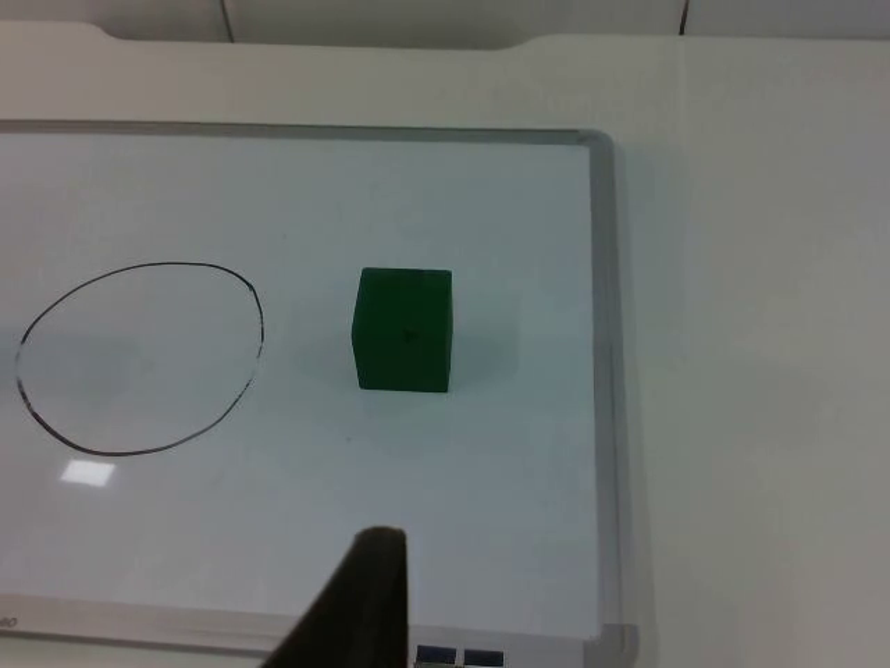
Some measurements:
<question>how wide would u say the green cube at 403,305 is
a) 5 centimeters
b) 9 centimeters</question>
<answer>a</answer>
